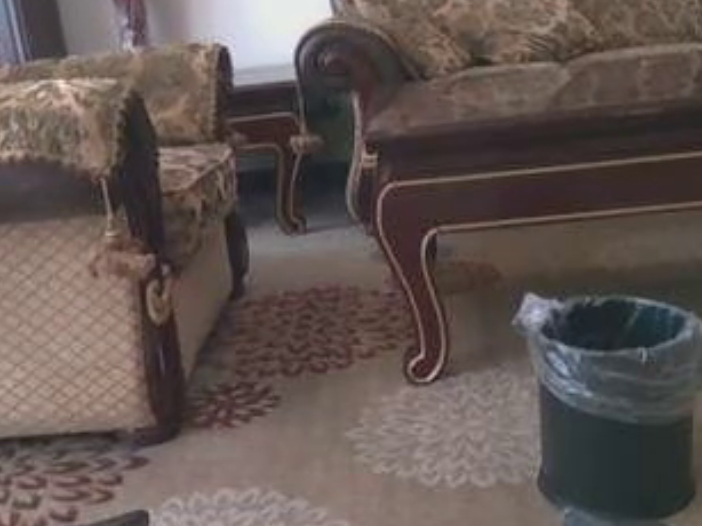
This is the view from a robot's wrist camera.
- Taking 0.91 metres as the threshold, is the surface at [97, 394] beyond it from the camera? Return a boolean.
- true
- Is it more than 5 metres from the camera to the surface at [380, 367]? Return a boolean.
- false
- Looking at this photo, what's the depth of the surface at [88, 179], in metres?
- 1.36 metres
- Depth of the surface at [591, 12] from the viewer, in metres?
- 3.25 metres
